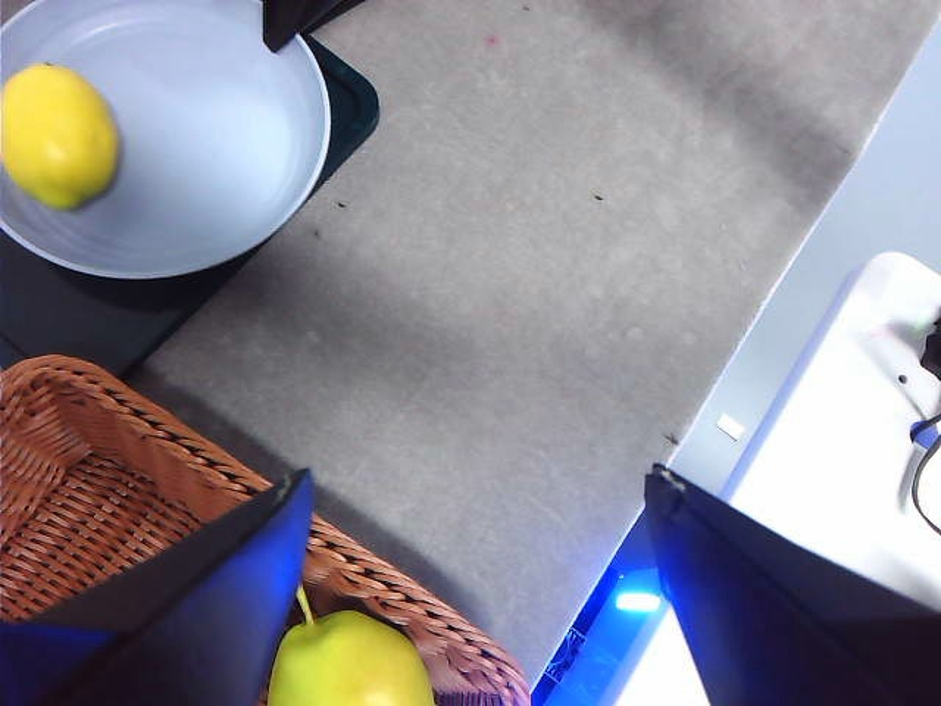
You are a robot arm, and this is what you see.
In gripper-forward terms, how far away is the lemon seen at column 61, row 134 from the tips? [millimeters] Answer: 254
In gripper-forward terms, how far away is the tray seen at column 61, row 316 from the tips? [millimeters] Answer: 247
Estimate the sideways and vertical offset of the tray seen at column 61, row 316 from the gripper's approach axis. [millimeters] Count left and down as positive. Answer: (237, 41)
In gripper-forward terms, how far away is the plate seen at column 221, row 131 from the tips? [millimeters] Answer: 327
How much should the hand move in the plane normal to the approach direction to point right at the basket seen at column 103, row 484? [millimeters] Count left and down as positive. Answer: (202, 119)
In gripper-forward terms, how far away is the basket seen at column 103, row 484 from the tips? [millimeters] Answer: 196
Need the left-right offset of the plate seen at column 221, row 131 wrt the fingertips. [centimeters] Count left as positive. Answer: 16.3
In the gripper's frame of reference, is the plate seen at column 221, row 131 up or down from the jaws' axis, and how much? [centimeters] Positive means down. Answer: -5.5
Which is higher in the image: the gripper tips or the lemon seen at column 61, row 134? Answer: the lemon seen at column 61, row 134
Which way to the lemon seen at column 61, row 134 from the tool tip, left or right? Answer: left
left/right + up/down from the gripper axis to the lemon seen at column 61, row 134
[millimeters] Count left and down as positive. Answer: (220, -57)
